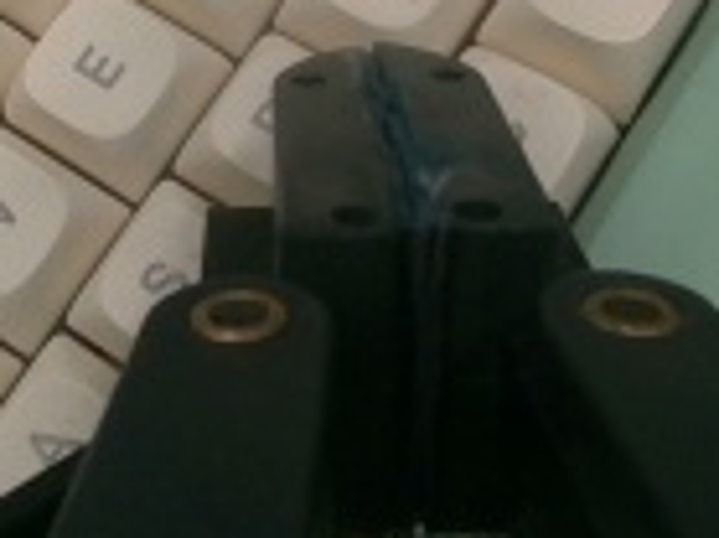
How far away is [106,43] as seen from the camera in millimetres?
111

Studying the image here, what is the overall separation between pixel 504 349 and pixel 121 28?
54 mm

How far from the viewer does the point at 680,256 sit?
0.342 ft

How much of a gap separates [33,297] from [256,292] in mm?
38

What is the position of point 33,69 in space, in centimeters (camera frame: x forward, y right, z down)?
(11.1, -3.3, -2.0)

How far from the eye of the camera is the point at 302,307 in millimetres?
77

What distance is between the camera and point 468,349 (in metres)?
0.084

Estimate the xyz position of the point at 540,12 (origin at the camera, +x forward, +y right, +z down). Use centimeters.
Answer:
(10.9, 1.7, -2.5)

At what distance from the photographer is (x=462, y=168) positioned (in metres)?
0.086

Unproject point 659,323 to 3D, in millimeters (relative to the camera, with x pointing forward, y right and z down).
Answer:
(78, 20, 4)

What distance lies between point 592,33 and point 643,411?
5.0 cm

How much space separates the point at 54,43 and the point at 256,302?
0.048 meters

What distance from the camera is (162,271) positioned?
0.347 ft

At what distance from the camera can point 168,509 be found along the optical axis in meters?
0.061

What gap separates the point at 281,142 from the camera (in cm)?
9.1

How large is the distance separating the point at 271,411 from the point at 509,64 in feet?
0.173

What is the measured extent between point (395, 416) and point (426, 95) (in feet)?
0.089

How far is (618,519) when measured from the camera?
0.068 meters
